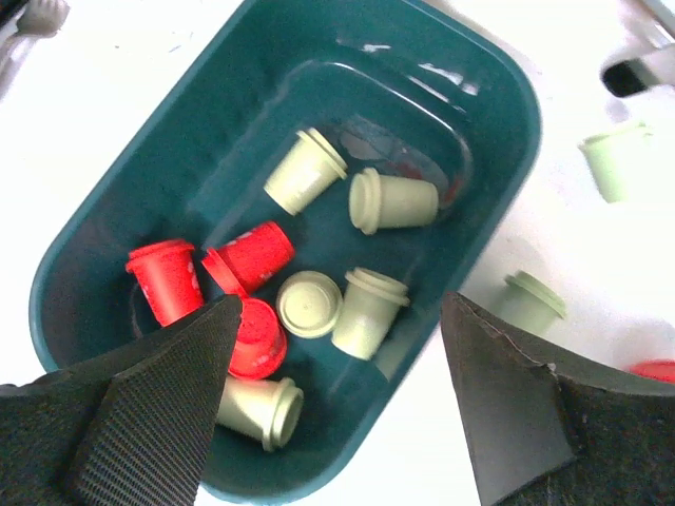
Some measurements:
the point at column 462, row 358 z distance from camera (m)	0.12
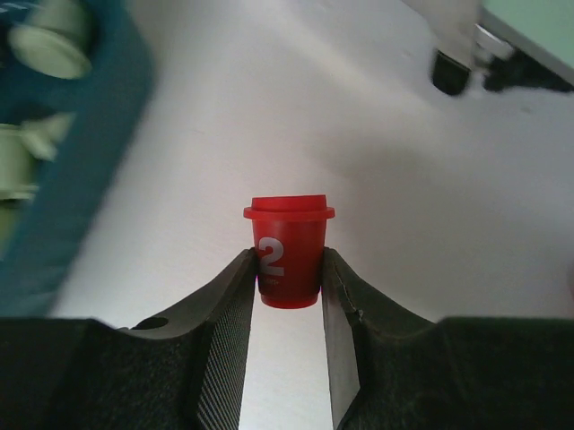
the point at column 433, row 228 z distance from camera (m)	0.20
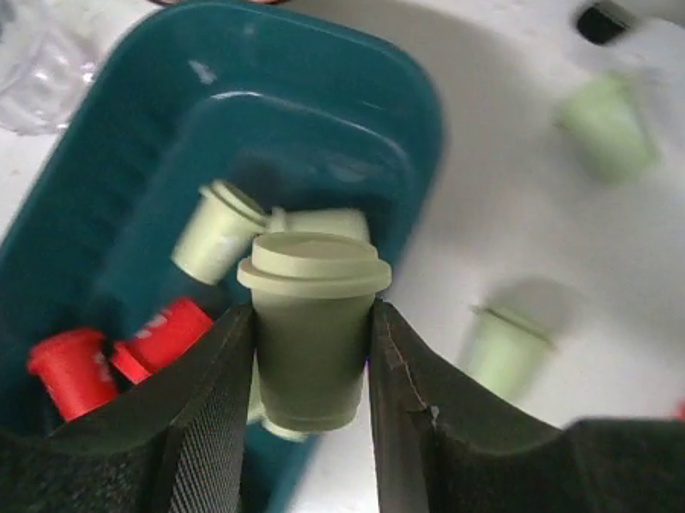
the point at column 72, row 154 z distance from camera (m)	0.27
